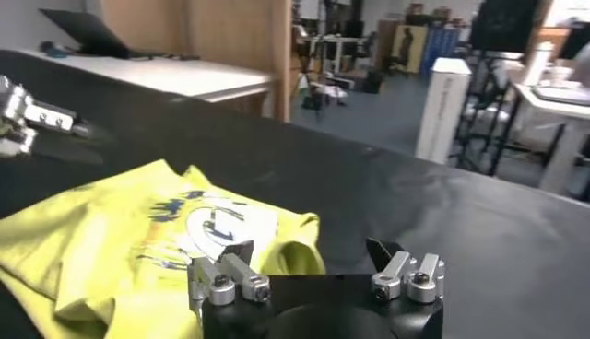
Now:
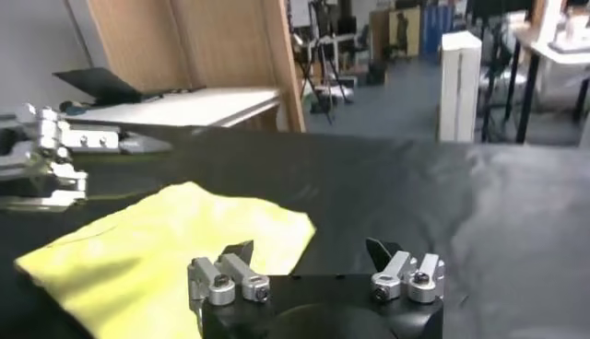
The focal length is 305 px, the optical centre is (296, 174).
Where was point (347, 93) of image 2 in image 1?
[341, 95]
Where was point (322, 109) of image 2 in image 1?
[313, 105]
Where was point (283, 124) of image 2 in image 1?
[269, 112]
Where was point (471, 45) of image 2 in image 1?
[459, 71]
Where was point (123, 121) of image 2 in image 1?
[104, 74]
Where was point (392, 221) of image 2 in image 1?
[340, 221]
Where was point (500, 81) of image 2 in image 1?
[484, 113]
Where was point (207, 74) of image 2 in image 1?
[204, 46]
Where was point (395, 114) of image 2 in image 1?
[382, 125]
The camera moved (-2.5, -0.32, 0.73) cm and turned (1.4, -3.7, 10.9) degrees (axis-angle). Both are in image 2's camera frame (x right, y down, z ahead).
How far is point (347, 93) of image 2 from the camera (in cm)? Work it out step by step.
Same point in image 1: (341, 95)
Lens distortion: small
Without the rotation = (341, 95) rotated by (-1.4, 3.7, -10.9) degrees = (346, 93)
Disparity in x = 346 - 347 = -1 px, too small to triangulate
Depth: about 474.6 cm
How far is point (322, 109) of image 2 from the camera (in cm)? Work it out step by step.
Same point in image 1: (313, 105)
Lens distortion: small
Without the rotation = (313, 105) rotated by (-1.4, 3.7, -10.9) degrees = (320, 109)
Disparity in x = 320 - 322 = -2 px, too small to triangulate
Depth: about 386.4 cm
